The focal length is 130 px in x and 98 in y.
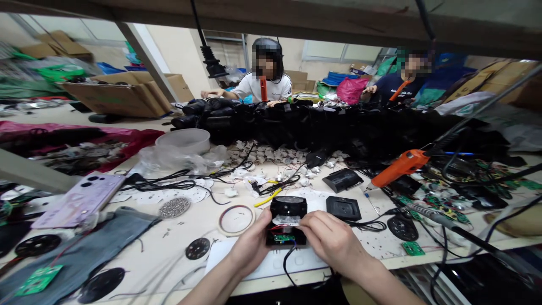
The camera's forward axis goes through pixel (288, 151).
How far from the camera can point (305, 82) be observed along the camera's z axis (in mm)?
2638

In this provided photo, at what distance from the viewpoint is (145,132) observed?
0.547 m

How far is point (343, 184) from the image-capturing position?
434 mm

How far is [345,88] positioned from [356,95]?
254 millimetres

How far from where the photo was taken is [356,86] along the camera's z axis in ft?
6.725

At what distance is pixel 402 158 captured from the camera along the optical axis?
0.289 metres

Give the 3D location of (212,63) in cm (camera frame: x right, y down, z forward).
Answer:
(-9.5, -14.7, 16.9)

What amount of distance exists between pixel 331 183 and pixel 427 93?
311.9 cm

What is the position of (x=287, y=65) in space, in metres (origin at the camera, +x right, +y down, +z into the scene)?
(-0.017, -2.157, 2.542)

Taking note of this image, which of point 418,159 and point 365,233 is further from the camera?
point 365,233

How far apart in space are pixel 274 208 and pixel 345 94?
253.7 cm

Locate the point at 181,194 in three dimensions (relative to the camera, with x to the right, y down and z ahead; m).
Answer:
(-0.313, 0.168, 0.393)

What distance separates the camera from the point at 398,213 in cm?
39.0

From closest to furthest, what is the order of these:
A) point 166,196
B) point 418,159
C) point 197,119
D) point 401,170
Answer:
1. point 418,159
2. point 401,170
3. point 166,196
4. point 197,119

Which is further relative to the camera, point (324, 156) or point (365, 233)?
point (324, 156)

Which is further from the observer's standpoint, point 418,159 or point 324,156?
point 324,156

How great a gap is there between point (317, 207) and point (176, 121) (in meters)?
0.786

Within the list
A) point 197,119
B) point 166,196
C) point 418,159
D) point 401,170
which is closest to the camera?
point 418,159

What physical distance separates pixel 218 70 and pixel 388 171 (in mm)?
416

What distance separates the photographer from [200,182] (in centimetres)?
42.5

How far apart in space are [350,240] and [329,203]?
0.634ft

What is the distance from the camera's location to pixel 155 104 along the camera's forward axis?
72.9 centimetres

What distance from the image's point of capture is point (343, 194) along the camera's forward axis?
1.439ft
